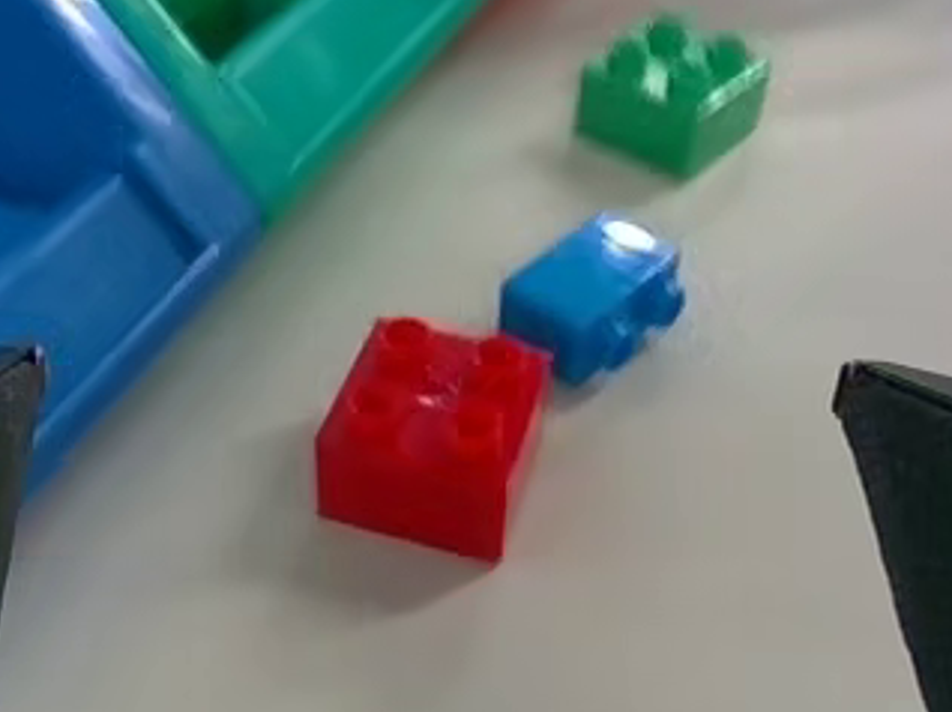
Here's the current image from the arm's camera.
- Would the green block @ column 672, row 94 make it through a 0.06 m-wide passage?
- Yes
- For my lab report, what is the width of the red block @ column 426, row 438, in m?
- 0.032 m
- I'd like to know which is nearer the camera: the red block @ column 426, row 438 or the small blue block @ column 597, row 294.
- The red block
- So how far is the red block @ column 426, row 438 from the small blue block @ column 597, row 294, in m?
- 0.051 m
